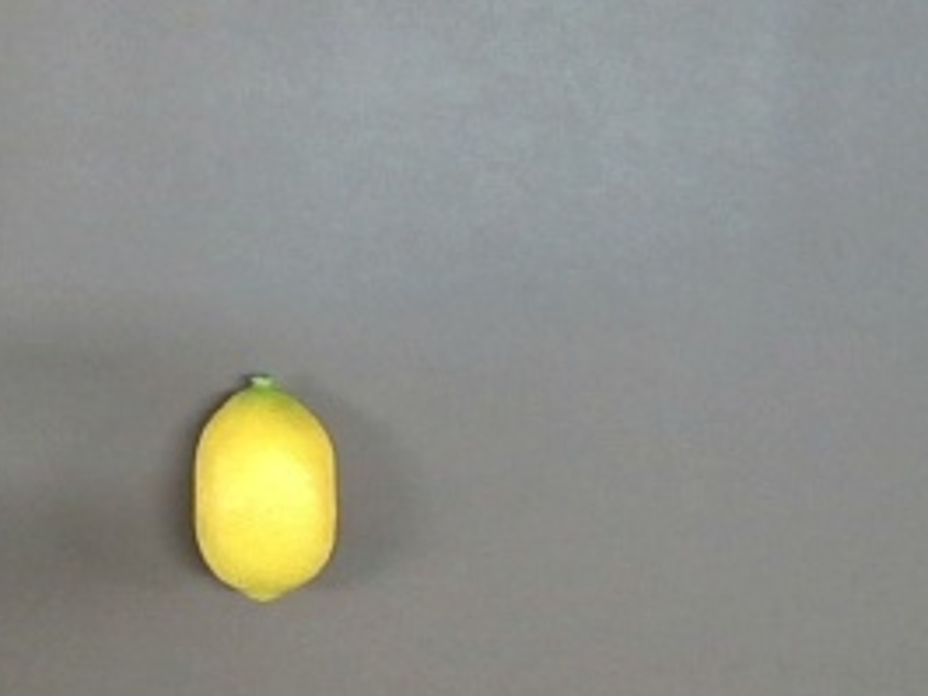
### Do you know how wide the lemon is?
5.8 centimeters

### How long would the lemon be if I held it up to a ruler?
9.2 centimeters

